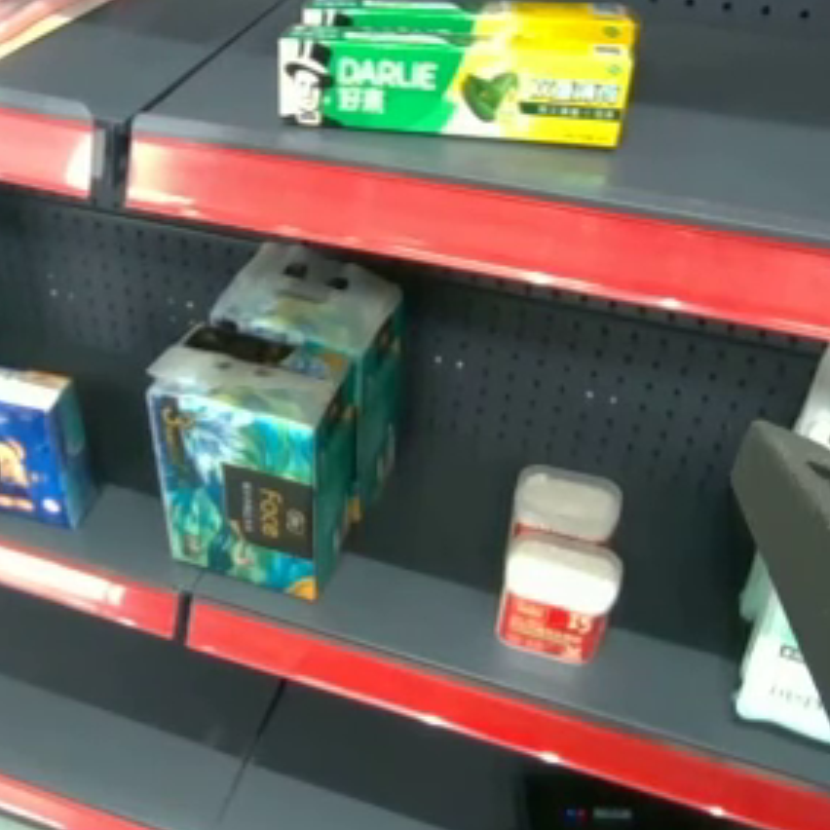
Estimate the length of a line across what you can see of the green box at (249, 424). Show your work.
Actual size ≈ 19.5 cm
Edge pixels: (249, 334), (249, 580)
Size in the image = 580 − 334 = 246 px
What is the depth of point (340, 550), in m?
0.807
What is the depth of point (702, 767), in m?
0.682
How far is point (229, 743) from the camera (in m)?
1.047
